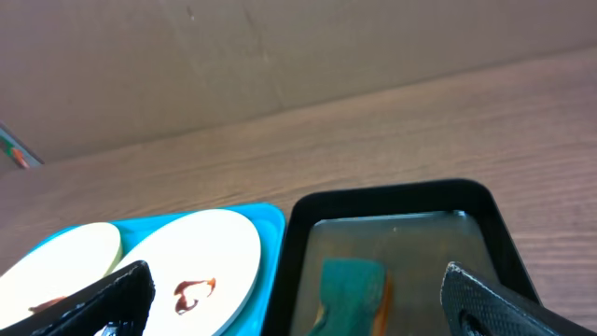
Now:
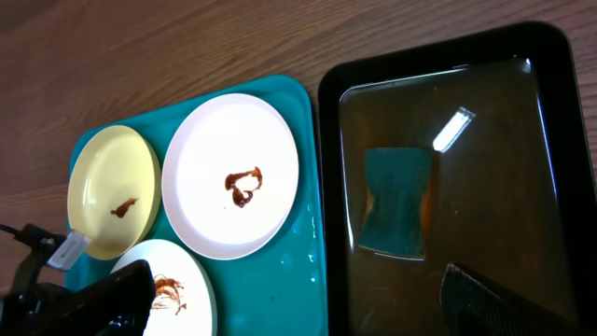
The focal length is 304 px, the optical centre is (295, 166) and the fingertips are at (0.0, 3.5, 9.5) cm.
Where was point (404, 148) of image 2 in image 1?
[359, 259]
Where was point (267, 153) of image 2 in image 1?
[229, 263]
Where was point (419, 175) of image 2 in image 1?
[371, 285]
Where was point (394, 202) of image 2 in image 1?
[343, 311]
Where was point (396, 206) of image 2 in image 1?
[346, 315]
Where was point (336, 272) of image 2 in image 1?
out of view
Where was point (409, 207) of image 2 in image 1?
[358, 320]
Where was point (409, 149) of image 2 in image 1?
[365, 260]
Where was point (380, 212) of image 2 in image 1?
[328, 323]
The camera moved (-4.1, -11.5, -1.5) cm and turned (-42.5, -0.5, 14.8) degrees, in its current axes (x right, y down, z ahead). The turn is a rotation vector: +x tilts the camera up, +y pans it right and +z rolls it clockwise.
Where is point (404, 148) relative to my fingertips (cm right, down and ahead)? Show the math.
In image 1: (359, 259)
Lens distortion: small
Corrected for the turn = (359, 259) rotated by (42.5, 0.5, -14.8) degrees = (359, 1)
Disparity in y = 1 − 148 = -147 px
Pixels from centre = 1 − 166 = -165 px
Depth = (focal length × move down − pixels from centre × move ahead) / disparity = (304 × (-11.5) − (-165) × (-1.5)) / (-147) = (-3496 − 247.5) / (-147) = -3743.5 / (-147) = 25.5 cm
Right of the camera = (x − centre x) × depth / focal length = (404 − 295) × 25.5 / 304 = 9.1 cm
Down from the camera = (y − centre y) × depth / focal length = (148 − 166) × 25.5 / 304 = -1.5 cm
From the fingertips = (right, down, depth) − fingertips = (9.1, -1.5, 25.5) − (0.0, 3.5, 9.5) = (9.1, -5.0, 16.0) cm
If I closed now, would that point be between the fingertips? no
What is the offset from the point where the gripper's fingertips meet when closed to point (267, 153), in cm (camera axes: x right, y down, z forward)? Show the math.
In image 1: (229, 263)
Lens distortion: small
Corrected for the turn = (229, 263) rotated by (42.5, 0.5, -14.8) degrees = (227, 43)
Disparity in y = 43 − 153 = -110 px
Pixels from centre = 43 − 166 = -123 px
Depth = (focal length × move down − pixels from centre × move ahead) / disparity = (304 × (-11.5) − (-123) × (-1.5)) / (-110) = (-3496 − 184.5) / (-110) = -3680.5 / (-110) = 33.5 cm
Right of the camera = (x − centre x) × depth / focal length = (267 − 295) × 33.5 / 304 = -3.1 cm
Down from the camera = (y − centre y) × depth / focal length = (153 − 166) × 33.5 / 304 = -1.4 cm
From the fingertips = (right, down, depth) − fingertips = (-3.1, -1.4, 33.5) − (0.0, 3.5, 9.5) = (-3.1, -4.9, 24.0) cm
If I closed now, would that point be between the fingertips? no
